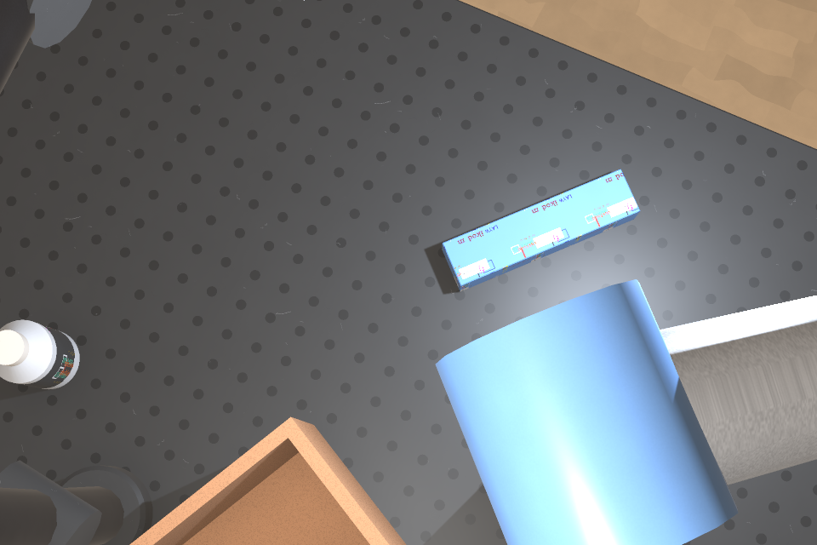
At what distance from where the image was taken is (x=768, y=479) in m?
1.085

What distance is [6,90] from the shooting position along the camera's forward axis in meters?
1.166

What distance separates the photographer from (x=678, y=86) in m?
1.910

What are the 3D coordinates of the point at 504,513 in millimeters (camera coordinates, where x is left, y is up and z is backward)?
(-39, -98, -487)

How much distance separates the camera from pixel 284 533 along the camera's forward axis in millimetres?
1086

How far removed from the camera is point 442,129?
1.147m

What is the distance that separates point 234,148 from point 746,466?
2.438 ft

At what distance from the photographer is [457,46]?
45.67 inches

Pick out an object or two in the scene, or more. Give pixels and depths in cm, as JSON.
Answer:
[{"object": "box", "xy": [540, 230], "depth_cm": 108.9}]

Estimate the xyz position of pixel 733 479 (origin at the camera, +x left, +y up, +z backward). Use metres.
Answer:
(-0.140, -0.089, -0.512)

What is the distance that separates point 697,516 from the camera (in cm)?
45.9

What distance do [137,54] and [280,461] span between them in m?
0.426

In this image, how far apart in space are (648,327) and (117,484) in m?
0.702

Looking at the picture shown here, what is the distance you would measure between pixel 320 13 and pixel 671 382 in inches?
30.53

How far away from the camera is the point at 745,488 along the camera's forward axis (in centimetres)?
108.4

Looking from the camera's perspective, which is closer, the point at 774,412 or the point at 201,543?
the point at 774,412

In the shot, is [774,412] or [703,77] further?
[703,77]

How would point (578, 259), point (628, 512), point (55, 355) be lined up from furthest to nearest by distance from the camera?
point (578, 259), point (55, 355), point (628, 512)
